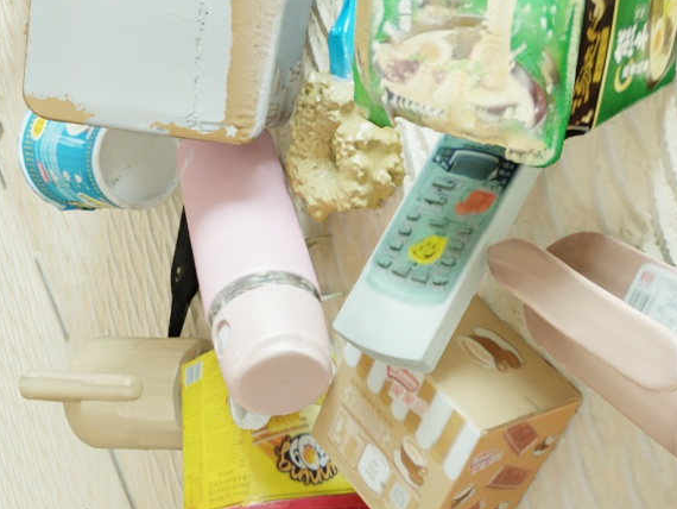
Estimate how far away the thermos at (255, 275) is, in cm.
63.7
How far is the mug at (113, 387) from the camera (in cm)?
76.6
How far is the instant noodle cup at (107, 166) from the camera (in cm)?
77.3
